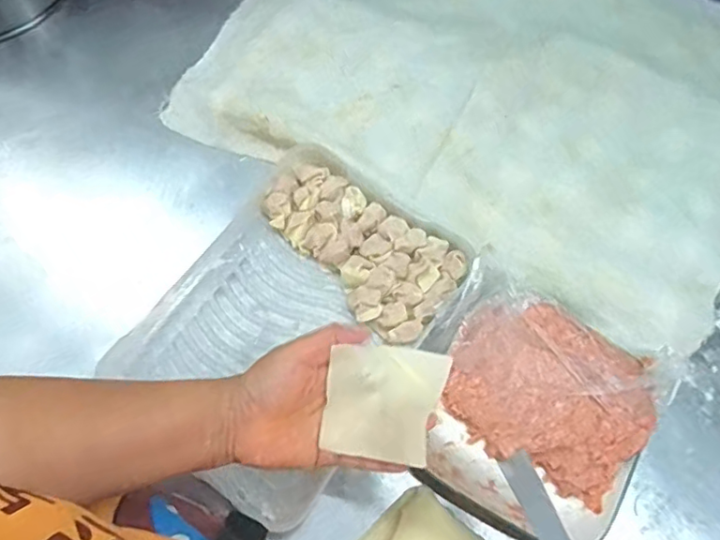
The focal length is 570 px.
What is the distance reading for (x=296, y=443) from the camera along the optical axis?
1.260 feet

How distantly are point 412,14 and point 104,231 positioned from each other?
0.413m

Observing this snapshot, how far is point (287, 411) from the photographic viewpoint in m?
0.378

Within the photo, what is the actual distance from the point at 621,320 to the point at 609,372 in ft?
0.231

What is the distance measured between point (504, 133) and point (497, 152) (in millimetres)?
23

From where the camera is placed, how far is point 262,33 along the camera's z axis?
0.631 m

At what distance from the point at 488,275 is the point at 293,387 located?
8.53 inches

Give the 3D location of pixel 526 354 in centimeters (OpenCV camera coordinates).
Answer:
(14.4, 7.4, 49.6)

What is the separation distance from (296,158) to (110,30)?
0.927 ft

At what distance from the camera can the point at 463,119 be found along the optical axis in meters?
0.586

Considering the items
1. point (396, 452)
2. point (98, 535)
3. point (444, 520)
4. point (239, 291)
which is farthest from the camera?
point (239, 291)

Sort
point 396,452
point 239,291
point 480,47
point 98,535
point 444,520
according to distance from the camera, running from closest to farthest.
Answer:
1. point 98,535
2. point 396,452
3. point 444,520
4. point 239,291
5. point 480,47

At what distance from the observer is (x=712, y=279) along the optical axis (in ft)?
1.775

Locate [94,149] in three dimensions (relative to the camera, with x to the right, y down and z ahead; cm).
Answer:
(-28.2, -12.8, 60.7)

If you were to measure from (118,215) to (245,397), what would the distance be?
0.310 meters

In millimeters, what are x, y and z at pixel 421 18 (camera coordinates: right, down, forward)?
(70, -285, 648)

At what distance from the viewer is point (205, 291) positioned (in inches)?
21.77

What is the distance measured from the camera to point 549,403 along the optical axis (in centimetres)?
48.5

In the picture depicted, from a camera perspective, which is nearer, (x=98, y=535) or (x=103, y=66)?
(x=98, y=535)

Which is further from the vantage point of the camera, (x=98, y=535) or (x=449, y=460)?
(x=449, y=460)

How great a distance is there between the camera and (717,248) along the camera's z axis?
55.0 cm

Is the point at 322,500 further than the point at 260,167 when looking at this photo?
No

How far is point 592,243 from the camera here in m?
0.550
